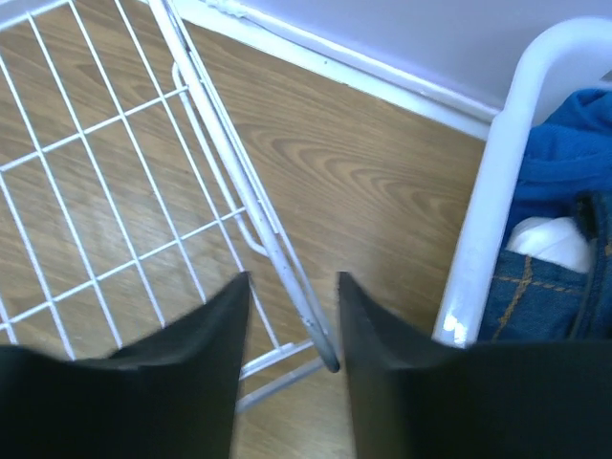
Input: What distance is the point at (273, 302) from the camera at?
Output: About 26.0 cm
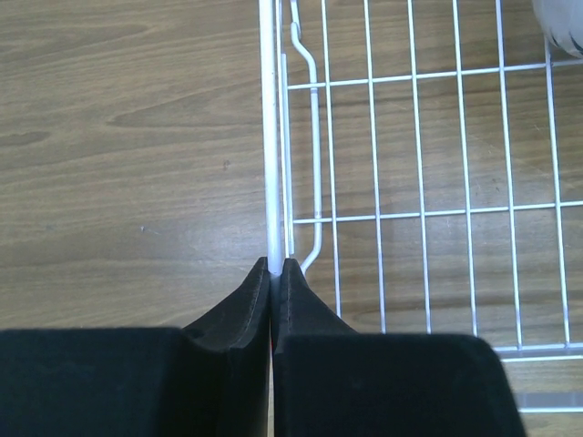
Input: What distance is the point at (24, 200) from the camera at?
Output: About 28.5 cm
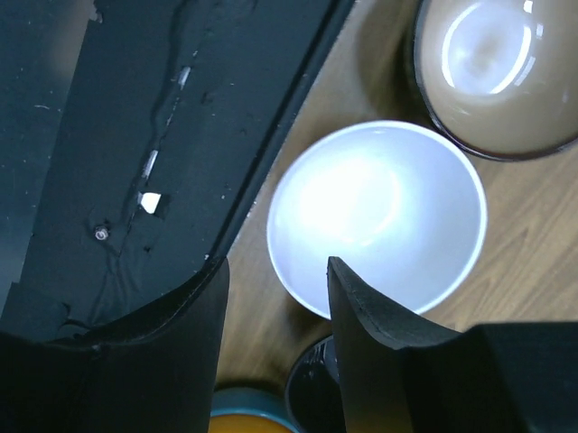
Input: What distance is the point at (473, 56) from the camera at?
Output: About 20.7 cm
